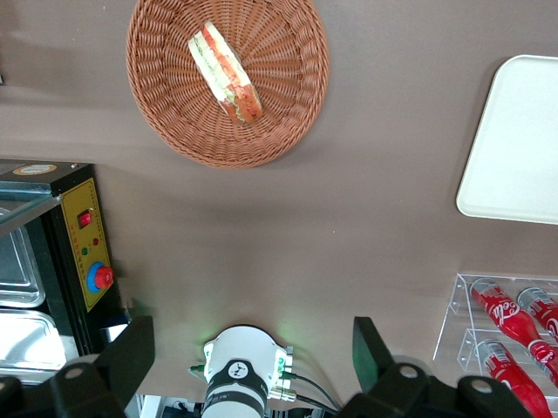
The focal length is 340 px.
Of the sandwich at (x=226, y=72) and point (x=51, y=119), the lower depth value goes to the sandwich at (x=226, y=72).
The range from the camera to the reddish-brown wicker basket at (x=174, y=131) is 546 millimeters.
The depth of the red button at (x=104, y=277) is 626 millimeters.
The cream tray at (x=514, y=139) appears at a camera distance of 557 millimeters.
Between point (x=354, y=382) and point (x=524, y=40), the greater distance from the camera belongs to point (x=354, y=382).
